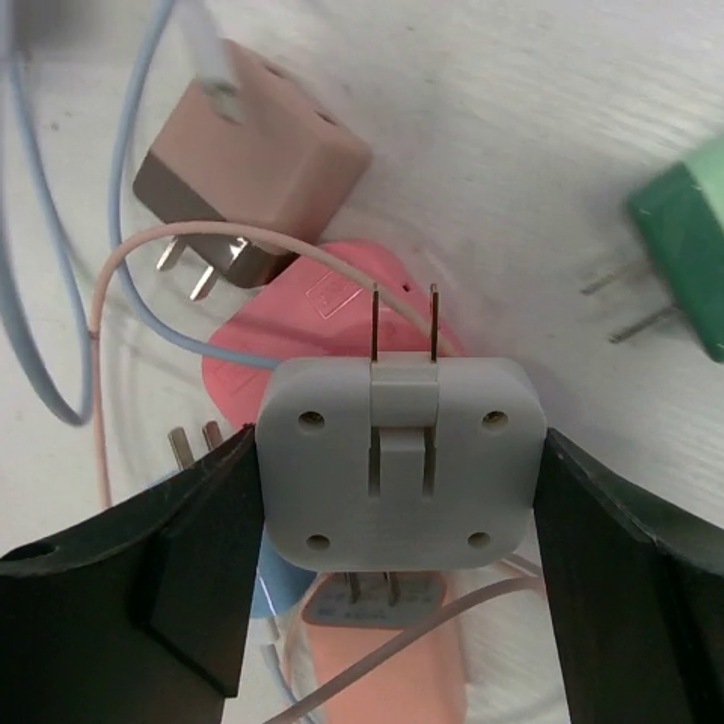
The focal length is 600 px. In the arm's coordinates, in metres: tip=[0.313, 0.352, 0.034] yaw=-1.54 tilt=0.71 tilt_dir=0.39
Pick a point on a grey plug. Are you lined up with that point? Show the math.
Grey plug: pixel (395, 453)
Where the gripper would land if it went straight down: (401, 442)
Offset right in the image ≈ 0.005 m
Offset up in the image ≈ 0.005 m
Image right, in the arm's axes = (cos(yaw), sin(yaw)) = (cos(-1.54), sin(-1.54)) = (0.031, -1.000)
Image up, in the arm's axes = (-sin(yaw), cos(yaw)) = (1.000, 0.031)
Move = offset right × image right + offset up × image up = 0.005 × (0.031, -1.000) + 0.005 × (1.000, 0.031) = (0.005, -0.005) m
Goal = tip + move = (0.313, 0.352) + (0.005, -0.005) = (0.318, 0.347) m
Length of the move = √(0.005² + (-0.005)²) = 0.007 m
Lined up (within 0.02 m)? 0.007 < 0.02, so yes
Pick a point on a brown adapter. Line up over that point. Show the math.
Brown adapter: pixel (252, 166)
Where the gripper would land if it went straight down: (401, 442)
Offset right in the image ≈ -0.033 m
Offset up in the image ≈ 0.066 m
Image right, in the arm's axes = (cos(yaw), sin(yaw)) = (cos(-1.54), sin(-1.54)) = (0.031, -1.000)
Image up, in the arm's axes = (-sin(yaw), cos(yaw)) = (1.000, 0.031)
Move = offset right × image right + offset up × image up = -0.033 × (0.031, -1.000) + 0.066 × (1.000, 0.031) = (0.065, 0.035) m
Goal = tip + move = (0.313, 0.352) + (0.065, 0.035) = (0.378, 0.387) m
Length of the move = √(0.065² + 0.035²) = 0.074 m
Lined up to begin with (within 0.02 m)? 0.074 ≥ 0.02, so no
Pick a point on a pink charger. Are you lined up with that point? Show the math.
Pink charger: pixel (290, 340)
Where the gripper would land if it went straight down: (401, 442)
Offset right in the image ≈ -0.033 m
Offset up in the image ≈ 0.024 m
Image right, in the arm's axes = (cos(yaw), sin(yaw)) = (cos(-1.54), sin(-1.54)) = (0.031, -1.000)
Image up, in the arm's axes = (-sin(yaw), cos(yaw)) = (1.000, 0.031)
Move = offset right × image right + offset up × image up = -0.033 × (0.031, -1.000) + 0.024 × (1.000, 0.031) = (0.023, 0.034) m
Goal = tip + move = (0.313, 0.352) + (0.023, 0.034) = (0.336, 0.386) m
Length of the move = √(0.023² + 0.034²) = 0.041 m
Lined up (within 0.02 m)? 0.041 ≥ 0.02, so no
